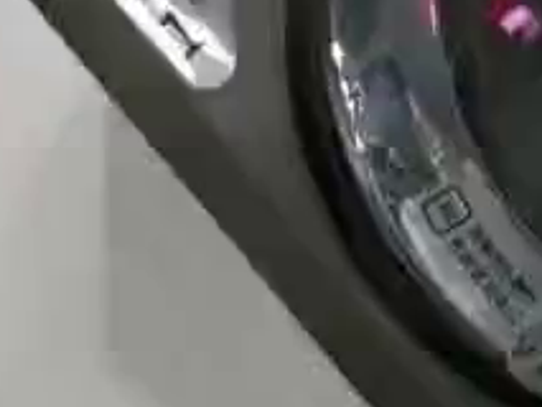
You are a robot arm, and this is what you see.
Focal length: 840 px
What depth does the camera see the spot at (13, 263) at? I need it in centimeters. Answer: 124.8 cm.
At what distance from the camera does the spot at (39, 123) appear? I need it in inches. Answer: 49.3 in.
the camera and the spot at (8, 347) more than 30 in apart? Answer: Yes.
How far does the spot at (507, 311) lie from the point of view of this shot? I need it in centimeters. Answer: 50.3 cm.
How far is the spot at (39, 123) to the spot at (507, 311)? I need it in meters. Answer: 0.912 m.
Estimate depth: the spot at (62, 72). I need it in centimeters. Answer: 125.2 cm.
